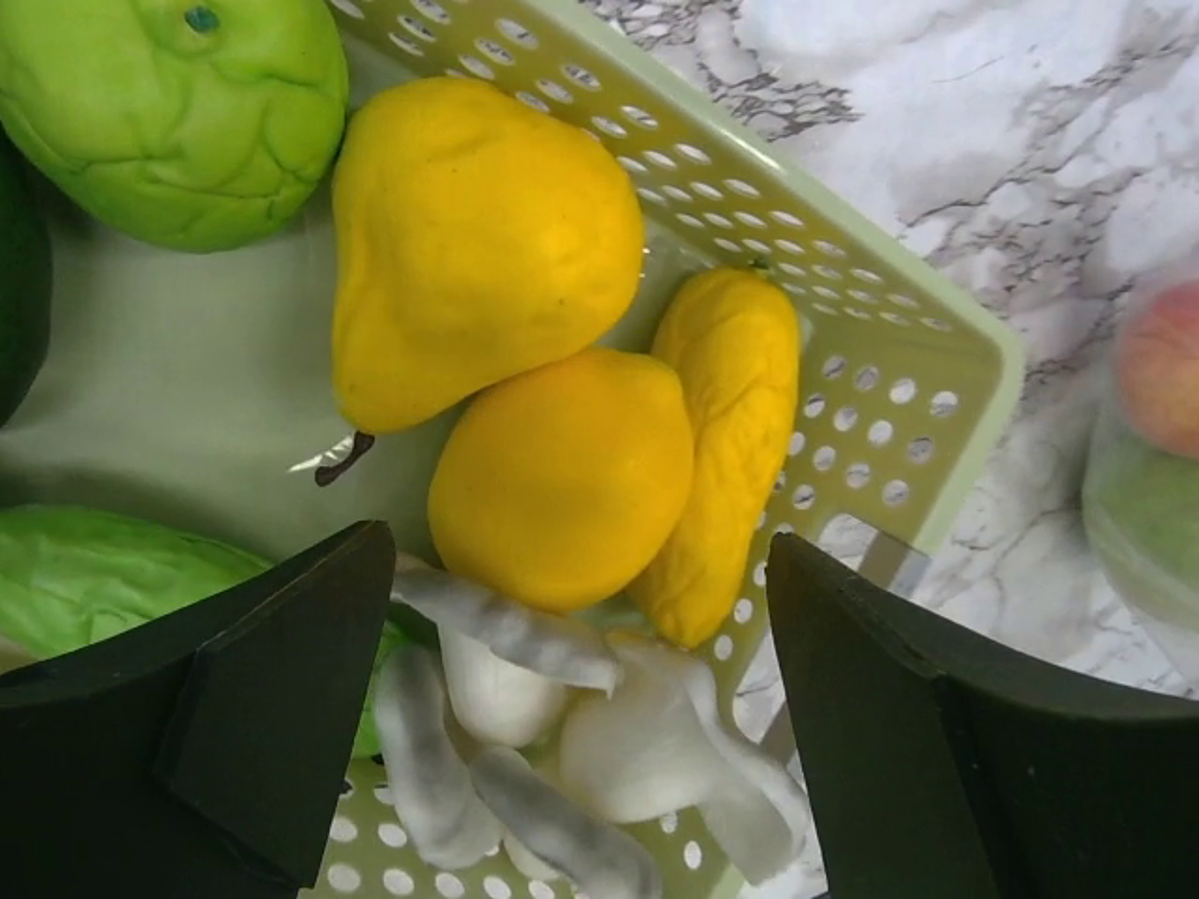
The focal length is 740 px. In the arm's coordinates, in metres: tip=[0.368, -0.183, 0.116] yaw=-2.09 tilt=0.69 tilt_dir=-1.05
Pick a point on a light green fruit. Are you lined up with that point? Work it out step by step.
Light green fruit: pixel (178, 113)
Where the gripper would land, going straight down: (523, 496)
Offset right in the picture ≈ -0.062 m
Offset up in the picture ≈ 0.082 m
Picture right, in the arm's axes = (cos(yaw), sin(yaw)) = (cos(-2.09), sin(-2.09)) = (-0.496, -0.868)
Picture up, in the arm's axes = (-sin(yaw), cos(yaw)) = (0.868, -0.496)
Move = offset right * picture right + offset up * picture up = -0.062 * (-0.496, -0.868) + 0.082 * (0.868, -0.496) = (0.102, 0.013) m
Goal = tip + move = (0.368, -0.183) + (0.102, 0.013) = (0.470, -0.170) m
Distance to move = sqrt(0.102^2 + 0.013^2) = 0.103 m
Lined up (within 0.02 m)? 0.103 >= 0.02, so no
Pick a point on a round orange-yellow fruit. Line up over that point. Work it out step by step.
Round orange-yellow fruit: pixel (564, 478)
Where the gripper would land, going straight down: (523, 496)
Offset right in the picture ≈ 0.010 m
Offset up in the picture ≈ 0.005 m
Picture right, in the arm's axes = (cos(yaw), sin(yaw)) = (cos(-2.09), sin(-2.09)) = (-0.496, -0.868)
Picture up, in the arm's axes = (-sin(yaw), cos(yaw)) = (0.868, -0.496)
Move = offset right * picture right + offset up * picture up = 0.010 * (-0.496, -0.868) + 0.005 * (0.868, -0.496) = (-0.001, -0.011) m
Goal = tip + move = (0.368, -0.183) + (-0.001, -0.011) = (0.367, -0.194) m
Distance to move = sqrt((-0.001)^2 + (-0.011)^2) = 0.011 m
Already lined up (within 0.02 m)? 0.011 < 0.02, so yes
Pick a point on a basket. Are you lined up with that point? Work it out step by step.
Basket: pixel (903, 341)
Where the gripper would land, going straight down: (523, 496)
Offset right in the picture ≈ 0.127 m
Offset up in the picture ≈ 0.029 m
Picture right, in the arm's axes = (cos(yaw), sin(yaw)) = (cos(-2.09), sin(-2.09)) = (-0.496, -0.868)
Picture up, in the arm's axes = (-sin(yaw), cos(yaw)) = (0.868, -0.496)
Move = offset right * picture right + offset up * picture up = 0.127 * (-0.496, -0.868) + 0.029 * (0.868, -0.496) = (-0.038, -0.125) m
Goal = tip + move = (0.368, -0.183) + (-0.038, -0.125) = (0.330, -0.308) m
Distance to move = sqrt((-0.038)^2 + (-0.125)^2) = 0.131 m
Lined up (within 0.02 m)? 0.131 >= 0.02, so no
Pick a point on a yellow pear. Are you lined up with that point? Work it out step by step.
Yellow pear: pixel (478, 246)
Where the gripper would land, going straight down: (523, 496)
Offset right in the picture ≈ -0.010 m
Offset up in the picture ≈ 0.059 m
Picture right, in the arm's axes = (cos(yaw), sin(yaw)) = (cos(-2.09), sin(-2.09)) = (-0.496, -0.868)
Picture up, in the arm's axes = (-sin(yaw), cos(yaw)) = (0.868, -0.496)
Move = offset right * picture right + offset up * picture up = -0.010 * (-0.496, -0.868) + 0.059 * (0.868, -0.496) = (0.056, -0.021) m
Goal = tip + move = (0.368, -0.183) + (0.056, -0.021) = (0.424, -0.204) m
Distance to move = sqrt(0.056^2 + (-0.021)^2) = 0.060 m
Lined up (within 0.02 m)? 0.060 >= 0.02, so no
